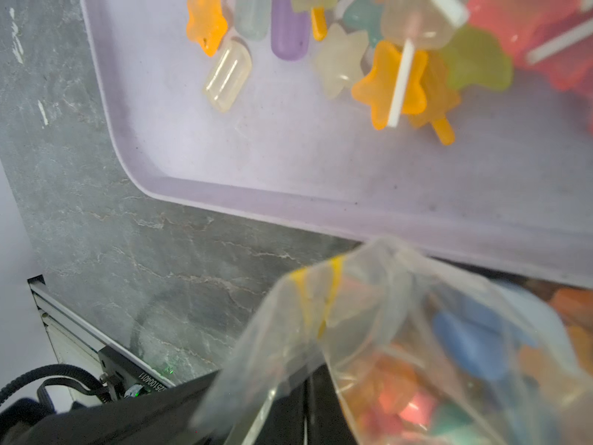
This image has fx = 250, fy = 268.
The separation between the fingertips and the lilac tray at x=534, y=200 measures 3.6 inches.
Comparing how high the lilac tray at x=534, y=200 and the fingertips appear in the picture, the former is higher.
